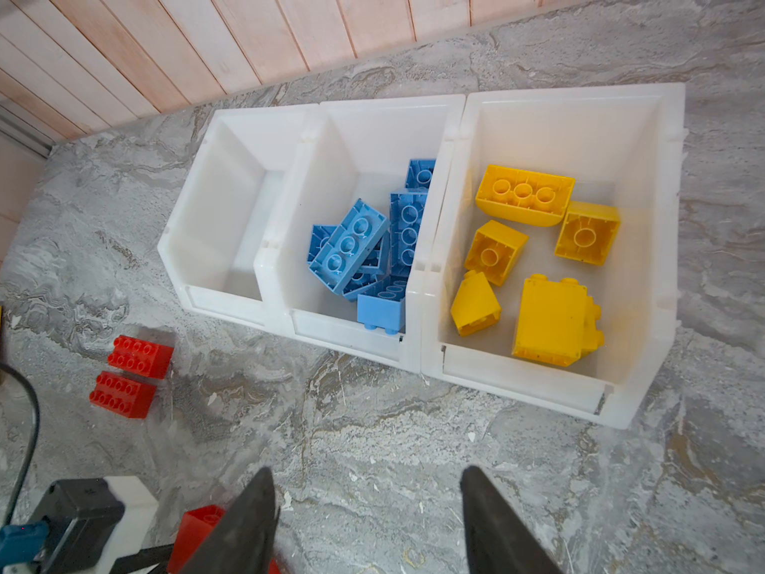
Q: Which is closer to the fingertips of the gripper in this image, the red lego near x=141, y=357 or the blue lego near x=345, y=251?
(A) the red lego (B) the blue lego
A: B
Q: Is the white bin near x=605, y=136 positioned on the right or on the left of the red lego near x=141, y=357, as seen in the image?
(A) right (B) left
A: A
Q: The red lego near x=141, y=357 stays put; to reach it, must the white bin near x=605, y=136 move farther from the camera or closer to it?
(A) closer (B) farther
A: B
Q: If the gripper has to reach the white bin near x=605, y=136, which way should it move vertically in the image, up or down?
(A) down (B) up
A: B
